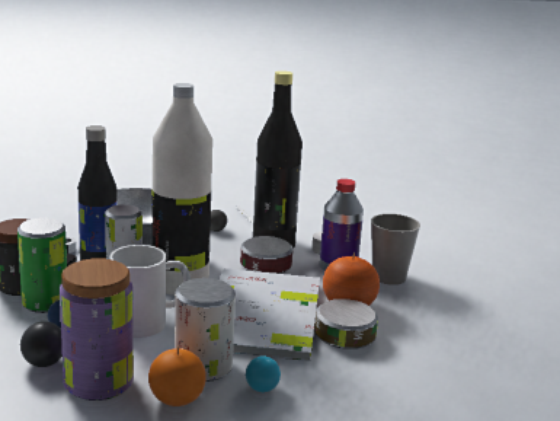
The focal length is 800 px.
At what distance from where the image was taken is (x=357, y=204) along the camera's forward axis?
4.168 feet

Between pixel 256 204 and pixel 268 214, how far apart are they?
29mm

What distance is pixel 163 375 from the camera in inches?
35.65

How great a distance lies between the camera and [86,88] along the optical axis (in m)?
2.418

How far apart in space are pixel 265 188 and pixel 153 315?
13.55 inches

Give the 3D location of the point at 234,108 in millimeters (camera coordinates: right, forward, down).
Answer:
(-129, 2275, -292)

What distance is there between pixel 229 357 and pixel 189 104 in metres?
0.362

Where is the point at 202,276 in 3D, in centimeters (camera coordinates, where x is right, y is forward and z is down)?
(-11.7, 120.2, 9.9)

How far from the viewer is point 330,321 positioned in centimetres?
107.8

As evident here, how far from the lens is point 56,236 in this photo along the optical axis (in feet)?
3.556

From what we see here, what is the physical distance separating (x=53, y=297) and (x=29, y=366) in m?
0.141

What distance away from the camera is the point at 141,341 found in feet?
3.491

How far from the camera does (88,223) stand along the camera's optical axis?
120.8 cm

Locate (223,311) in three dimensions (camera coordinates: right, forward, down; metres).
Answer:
(-0.068, 0.956, 0.120)

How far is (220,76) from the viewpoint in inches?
105.28

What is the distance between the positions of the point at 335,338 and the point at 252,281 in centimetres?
19.6

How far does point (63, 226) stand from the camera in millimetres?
1105
